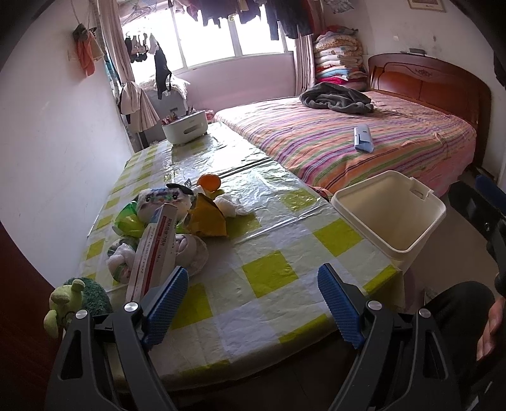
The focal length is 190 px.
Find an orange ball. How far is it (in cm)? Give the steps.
Pixel: (209, 181)
Opposite edges: (200, 176), (219, 187)
Size in the image = sqrt((219 - 200)^2 + (187 - 176)^2) = 22 px
Actual size: about 4.9 cm
Depth = focal length * actual size / size in the image = 190 * 4.9 / 22 = 42.3 cm
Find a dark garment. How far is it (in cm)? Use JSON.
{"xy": [336, 97], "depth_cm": 83.9}
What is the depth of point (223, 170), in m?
0.49
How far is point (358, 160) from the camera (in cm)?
40.9
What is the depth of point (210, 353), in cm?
16.4
